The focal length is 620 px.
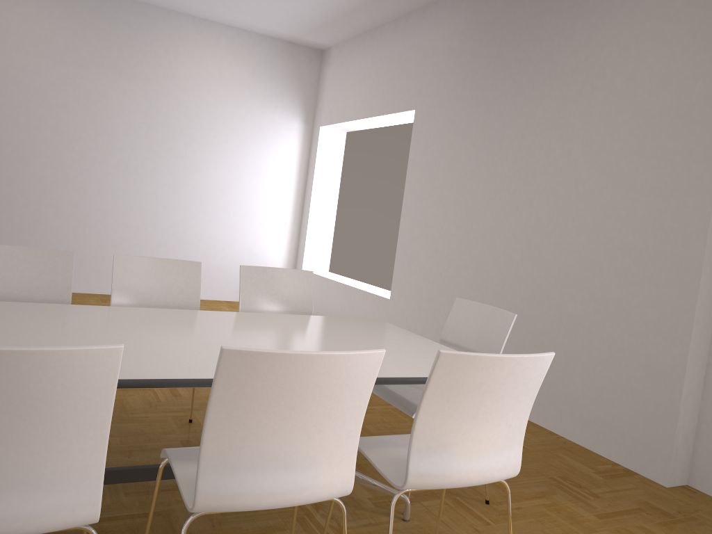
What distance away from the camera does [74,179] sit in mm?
7142

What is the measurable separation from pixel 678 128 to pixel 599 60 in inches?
33.3

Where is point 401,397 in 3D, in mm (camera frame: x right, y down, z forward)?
(216, 679, 2922)

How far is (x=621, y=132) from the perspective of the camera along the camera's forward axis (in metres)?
3.99

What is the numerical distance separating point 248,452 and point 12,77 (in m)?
6.65

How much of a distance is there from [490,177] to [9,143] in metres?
5.26

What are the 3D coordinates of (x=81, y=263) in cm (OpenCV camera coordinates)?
(-324, 12, 728)

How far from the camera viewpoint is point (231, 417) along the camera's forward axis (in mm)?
1601

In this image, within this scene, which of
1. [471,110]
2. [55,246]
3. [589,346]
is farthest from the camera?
[55,246]

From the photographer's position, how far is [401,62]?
6.52 metres

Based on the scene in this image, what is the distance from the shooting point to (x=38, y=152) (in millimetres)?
6942

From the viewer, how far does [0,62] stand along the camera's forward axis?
6682 millimetres

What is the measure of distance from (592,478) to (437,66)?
3.96 metres

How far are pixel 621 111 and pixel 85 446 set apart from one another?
3.74m

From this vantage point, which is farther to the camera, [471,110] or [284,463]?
[471,110]

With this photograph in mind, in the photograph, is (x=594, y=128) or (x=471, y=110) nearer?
(x=594, y=128)

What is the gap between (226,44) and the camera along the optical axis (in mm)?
7775

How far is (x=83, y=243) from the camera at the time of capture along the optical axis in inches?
286

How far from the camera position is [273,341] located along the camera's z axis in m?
2.61

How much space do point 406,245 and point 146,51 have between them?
3.99m

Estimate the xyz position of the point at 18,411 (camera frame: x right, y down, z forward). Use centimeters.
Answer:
(-73, 34, 134)

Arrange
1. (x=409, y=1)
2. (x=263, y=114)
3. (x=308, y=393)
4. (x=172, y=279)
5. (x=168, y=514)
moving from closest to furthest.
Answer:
(x=308, y=393) → (x=168, y=514) → (x=172, y=279) → (x=409, y=1) → (x=263, y=114)

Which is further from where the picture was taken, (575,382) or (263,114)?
(263,114)
